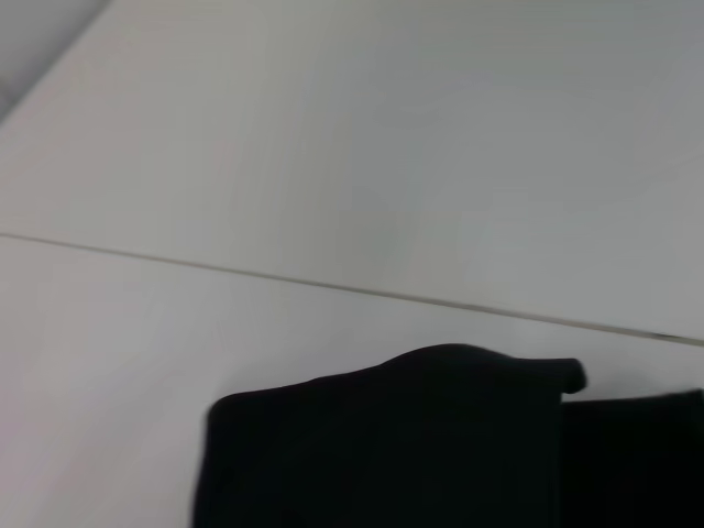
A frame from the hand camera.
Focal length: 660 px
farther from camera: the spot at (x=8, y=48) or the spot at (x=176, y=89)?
the spot at (x=8, y=48)
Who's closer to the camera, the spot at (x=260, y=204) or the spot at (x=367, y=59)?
the spot at (x=260, y=204)
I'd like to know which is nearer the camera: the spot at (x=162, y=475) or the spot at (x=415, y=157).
the spot at (x=162, y=475)
